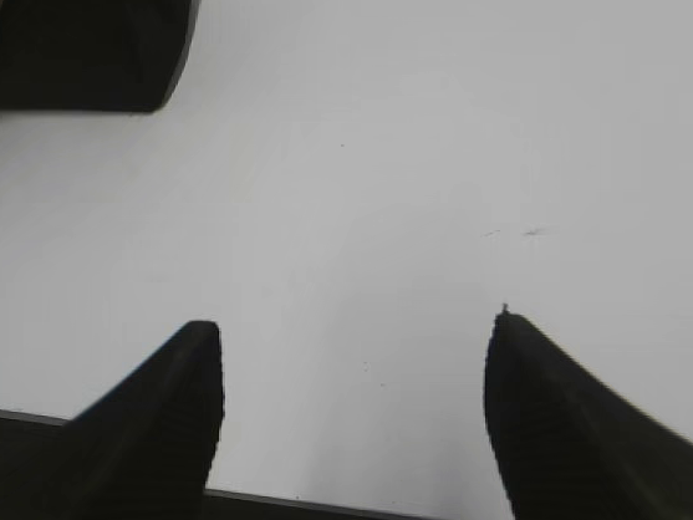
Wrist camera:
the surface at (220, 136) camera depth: 43.5cm.
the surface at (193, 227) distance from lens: 39.5cm.
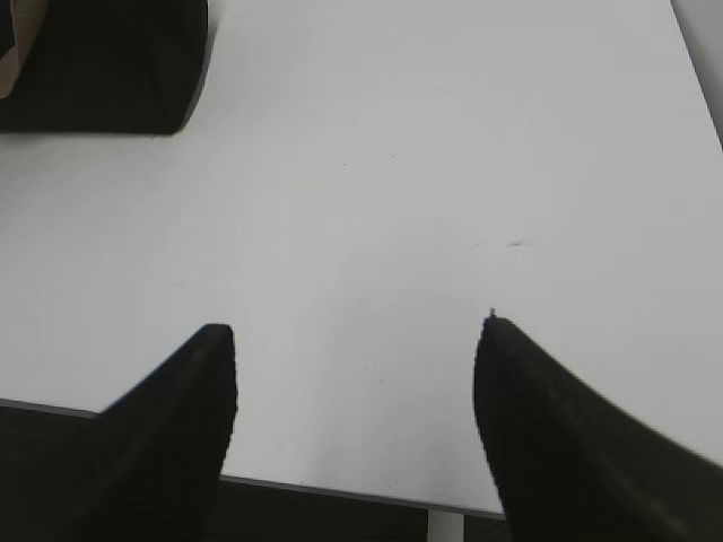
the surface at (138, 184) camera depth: 41.8cm.
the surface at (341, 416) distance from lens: 32.8cm.
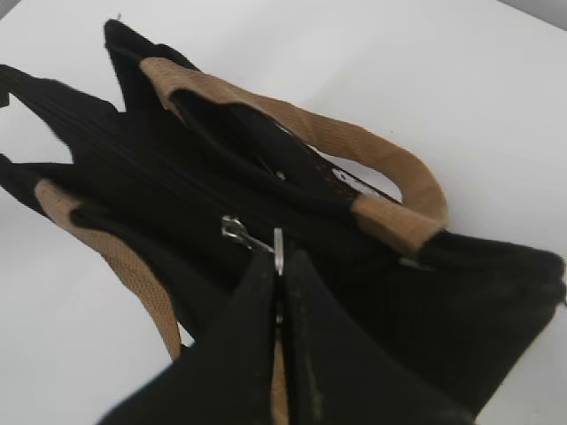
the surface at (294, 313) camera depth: 8.7cm.
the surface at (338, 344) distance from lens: 7.5cm.
